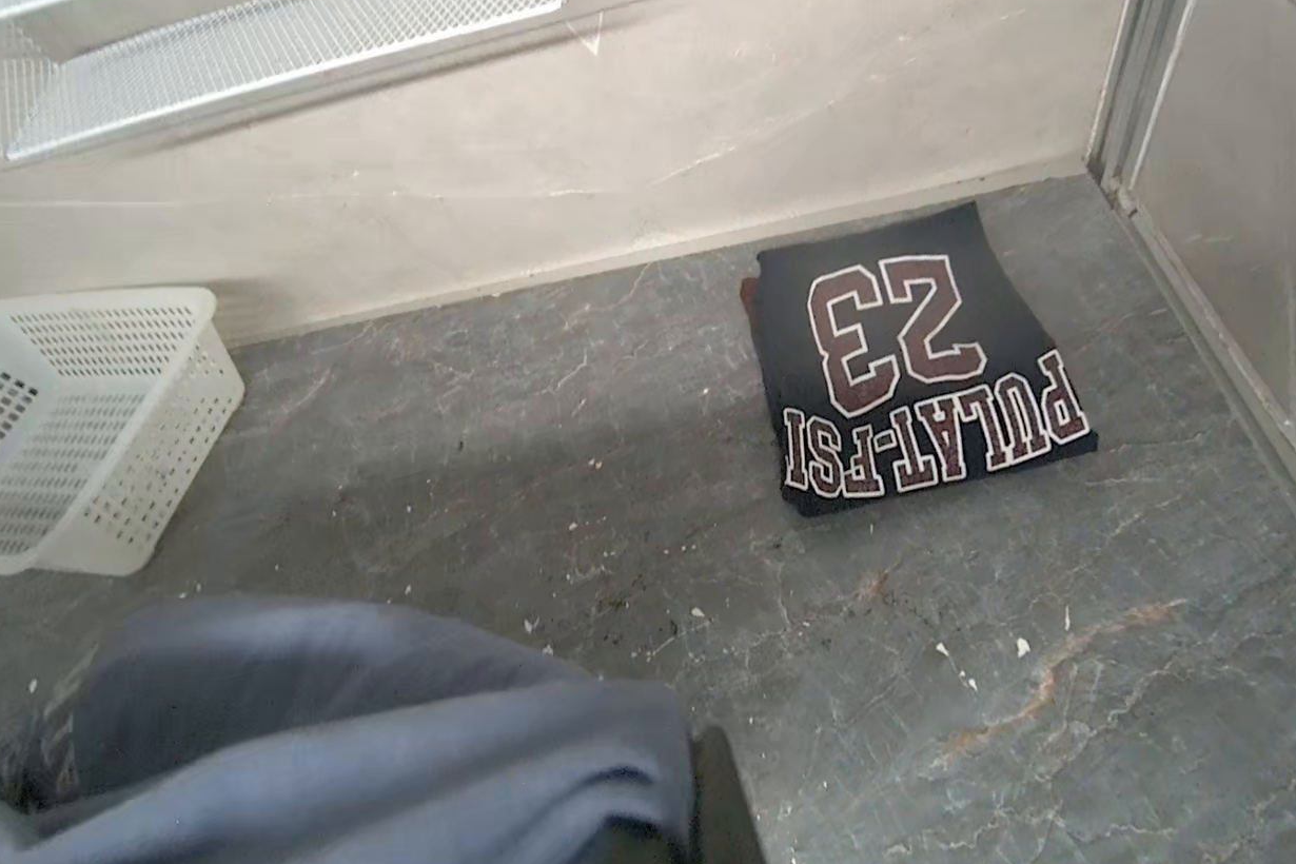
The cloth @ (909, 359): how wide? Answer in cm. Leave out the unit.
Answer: 20.4
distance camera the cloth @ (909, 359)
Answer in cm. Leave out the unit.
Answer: 52.1
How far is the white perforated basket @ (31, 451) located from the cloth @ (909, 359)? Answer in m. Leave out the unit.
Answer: 0.868
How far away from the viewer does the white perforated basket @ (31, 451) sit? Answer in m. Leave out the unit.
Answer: 0.727
